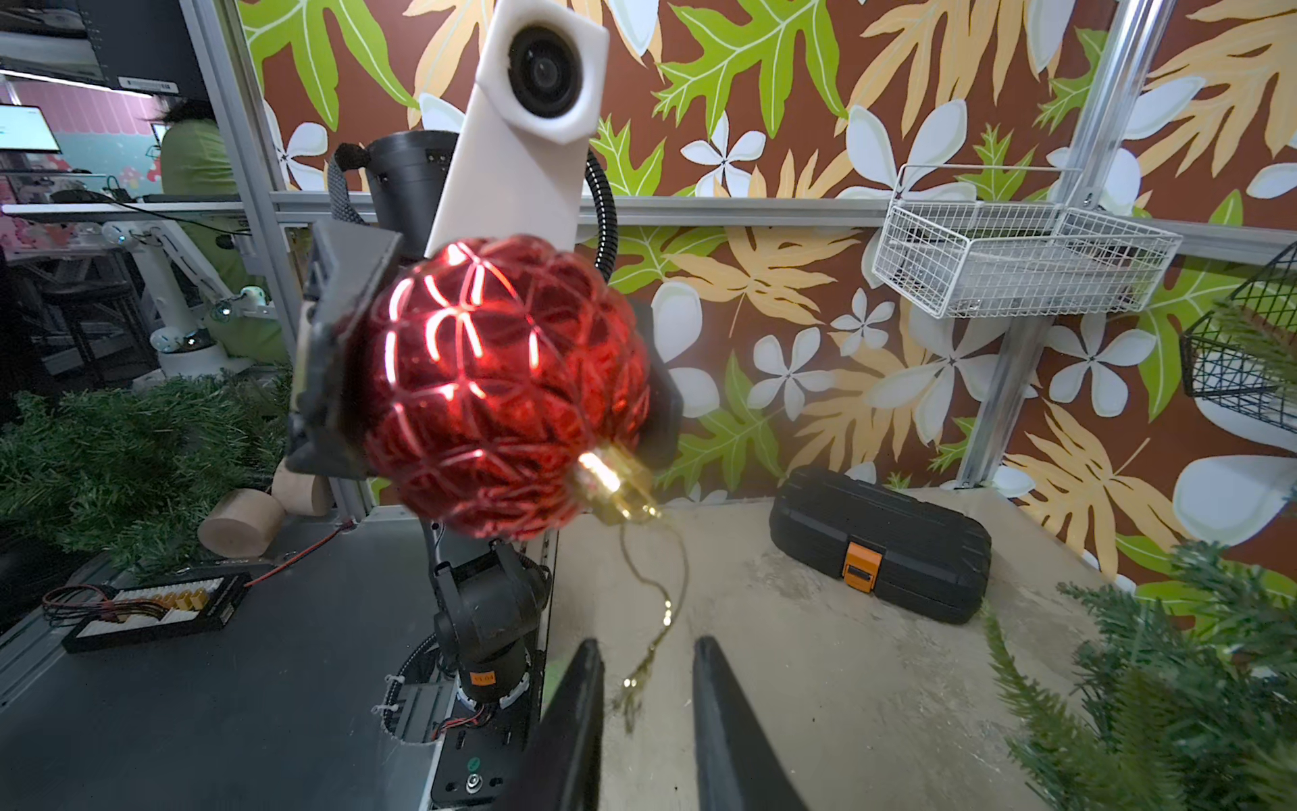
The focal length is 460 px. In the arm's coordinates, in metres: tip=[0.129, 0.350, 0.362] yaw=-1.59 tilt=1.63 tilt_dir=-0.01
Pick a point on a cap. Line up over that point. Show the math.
Cap: pixel (617, 484)
Spot straight below the gripper: (648, 663)
Offset right in the picture ≈ -0.007 m
Offset up in the picture ≈ -0.002 m
Picture right, in the arm's axes = (cos(yaw), sin(yaw)) = (cos(-1.59), sin(-1.59)) = (-0.019, -1.000)
Picture up, in the arm's axes = (-sin(yaw), cos(yaw)) = (1.000, -0.019)
Move = offset right × picture right + offset up × picture up = -0.007 × (-0.019, -1.000) + (-0.002) × (1.000, -0.019) = (-0.002, 0.007) m
New position = tip + move = (0.129, 0.350) + (-0.002, 0.007) = (0.127, 0.357) m
Length of the move = √((-0.002)² + 0.007²) = 0.007 m
Lined up to begin with (within 0.02 m)? 0.007 < 0.02, so yes
